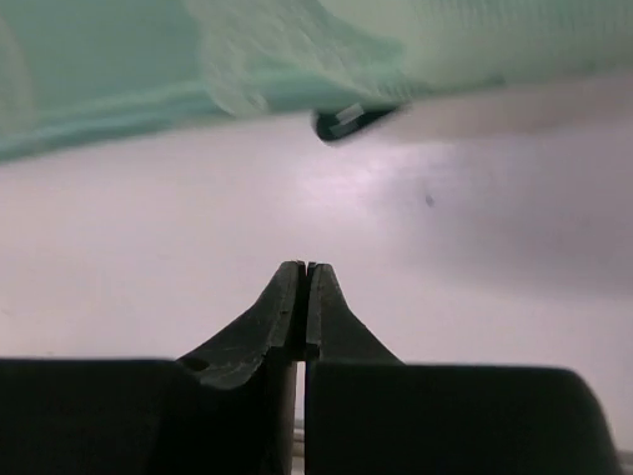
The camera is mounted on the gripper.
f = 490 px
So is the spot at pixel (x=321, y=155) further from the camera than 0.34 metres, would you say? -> no
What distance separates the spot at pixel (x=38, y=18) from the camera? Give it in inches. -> 7.1 inches or so.
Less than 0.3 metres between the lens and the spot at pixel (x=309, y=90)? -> yes
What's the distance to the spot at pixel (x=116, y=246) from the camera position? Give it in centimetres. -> It's about 25.5 centimetres away.
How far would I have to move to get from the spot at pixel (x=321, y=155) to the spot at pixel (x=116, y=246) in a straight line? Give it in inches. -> Roughly 5.2 inches.
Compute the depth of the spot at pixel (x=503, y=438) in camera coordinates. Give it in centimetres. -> The spot at pixel (x=503, y=438) sits about 3.1 centimetres away.
